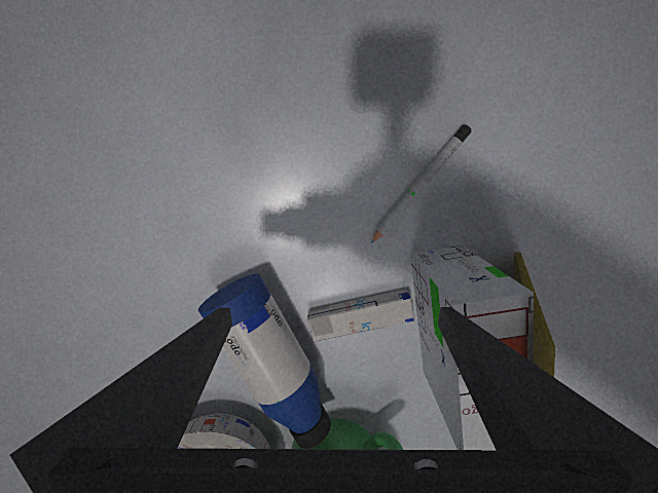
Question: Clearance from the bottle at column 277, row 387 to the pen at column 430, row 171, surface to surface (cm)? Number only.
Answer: 7.8

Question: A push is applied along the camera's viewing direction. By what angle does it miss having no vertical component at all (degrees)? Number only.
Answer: 74

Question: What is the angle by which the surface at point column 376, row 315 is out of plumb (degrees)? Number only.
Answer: 90

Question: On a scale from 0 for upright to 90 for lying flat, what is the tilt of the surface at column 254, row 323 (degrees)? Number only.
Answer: 55

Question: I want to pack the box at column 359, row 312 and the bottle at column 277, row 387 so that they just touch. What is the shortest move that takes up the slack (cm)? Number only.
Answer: 1.0

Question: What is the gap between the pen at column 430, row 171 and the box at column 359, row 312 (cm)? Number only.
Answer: 4.1

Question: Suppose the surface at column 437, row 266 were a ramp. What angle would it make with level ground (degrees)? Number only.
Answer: 90

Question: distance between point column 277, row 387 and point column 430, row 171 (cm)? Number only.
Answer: 17.2

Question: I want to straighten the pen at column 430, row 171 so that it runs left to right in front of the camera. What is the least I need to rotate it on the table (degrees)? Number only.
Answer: 53

